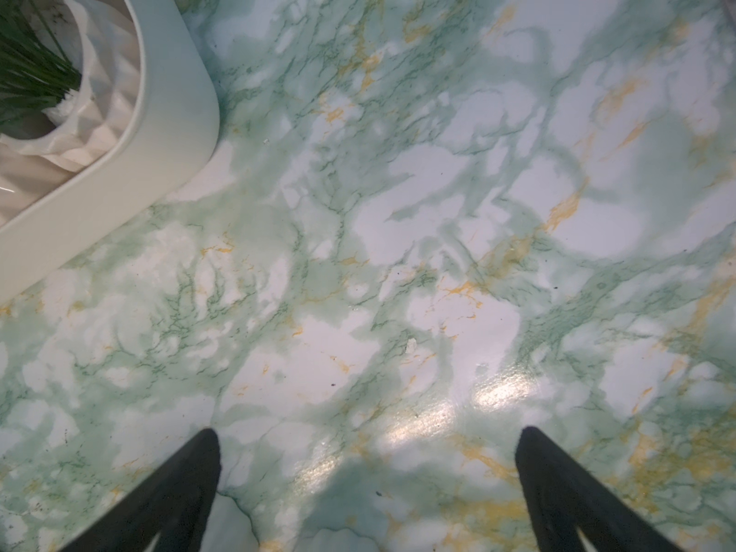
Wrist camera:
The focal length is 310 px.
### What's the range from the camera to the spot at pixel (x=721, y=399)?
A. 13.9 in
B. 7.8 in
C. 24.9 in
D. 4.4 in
B

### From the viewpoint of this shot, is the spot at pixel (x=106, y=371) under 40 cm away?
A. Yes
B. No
A

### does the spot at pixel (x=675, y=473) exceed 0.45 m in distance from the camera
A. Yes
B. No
B

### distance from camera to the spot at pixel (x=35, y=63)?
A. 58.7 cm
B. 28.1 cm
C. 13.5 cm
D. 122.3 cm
C

